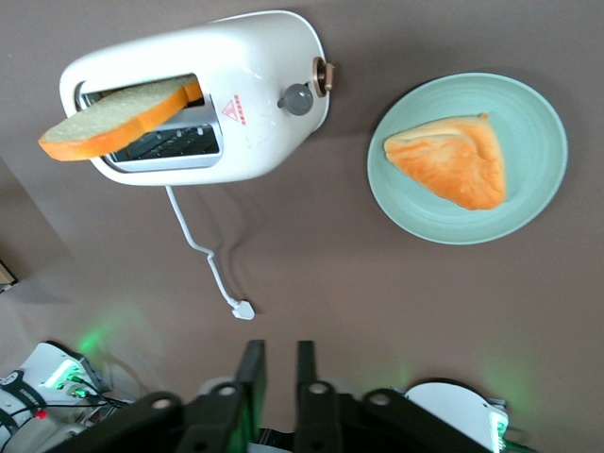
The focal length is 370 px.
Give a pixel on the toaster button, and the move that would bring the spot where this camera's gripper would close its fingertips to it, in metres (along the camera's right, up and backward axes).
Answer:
[294,99], offset (0.001, 0.152, -0.127)

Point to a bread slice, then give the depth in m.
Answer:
(114, 117), 0.281 m

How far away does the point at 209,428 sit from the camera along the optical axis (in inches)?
3.34

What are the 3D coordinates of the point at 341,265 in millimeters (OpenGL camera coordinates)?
(53, -58, -547)

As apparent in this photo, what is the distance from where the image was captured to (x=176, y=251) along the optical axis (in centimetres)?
64.6

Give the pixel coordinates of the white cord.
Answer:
(216,272)

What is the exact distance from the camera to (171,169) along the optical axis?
347 millimetres

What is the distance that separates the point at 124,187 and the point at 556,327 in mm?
682

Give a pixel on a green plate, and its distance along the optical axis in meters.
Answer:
(425, 202), 0.445 meters

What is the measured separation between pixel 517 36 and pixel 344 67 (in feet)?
0.55

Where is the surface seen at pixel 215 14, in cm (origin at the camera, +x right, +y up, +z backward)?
(-10.3, 24.3, -41.1)

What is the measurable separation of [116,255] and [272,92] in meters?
0.57

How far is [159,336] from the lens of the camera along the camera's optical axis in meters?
0.81

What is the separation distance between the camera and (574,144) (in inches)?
14.54

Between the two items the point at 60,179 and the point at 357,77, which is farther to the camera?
the point at 60,179

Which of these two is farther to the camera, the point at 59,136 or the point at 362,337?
the point at 362,337

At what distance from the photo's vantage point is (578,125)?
0.36 meters

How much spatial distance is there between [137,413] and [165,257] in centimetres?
60.4

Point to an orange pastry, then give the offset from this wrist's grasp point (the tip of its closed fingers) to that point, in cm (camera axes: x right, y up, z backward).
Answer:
(452, 160), offset (15.9, 12.1, -21.5)

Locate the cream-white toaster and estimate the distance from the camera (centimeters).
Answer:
(203, 94), 29.5 centimeters

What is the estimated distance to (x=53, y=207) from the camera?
2.260ft

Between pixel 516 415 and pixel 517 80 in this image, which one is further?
pixel 516 415

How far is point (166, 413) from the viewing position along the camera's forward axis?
0.334 feet
